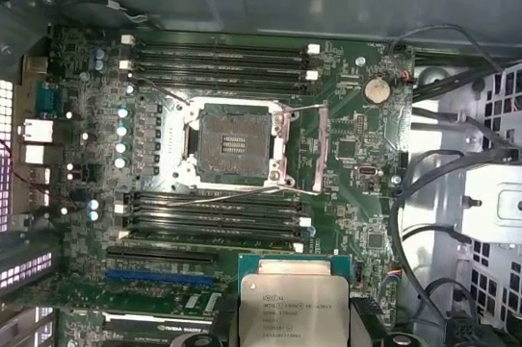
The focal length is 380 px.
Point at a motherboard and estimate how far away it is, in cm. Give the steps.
Pixel: (207, 147)
Edges: (50, 196), (386, 213)
Apparent span = sqrt((386 - 50)^2 + (213 - 196)^2) = 336 px
Real span: about 27.9 cm
Depth = focal length * real span / apparent span = 380 * 27.9 / 336 = 31.6 cm
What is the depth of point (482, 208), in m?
0.231
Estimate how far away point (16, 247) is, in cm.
28.2
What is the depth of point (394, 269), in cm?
31.4
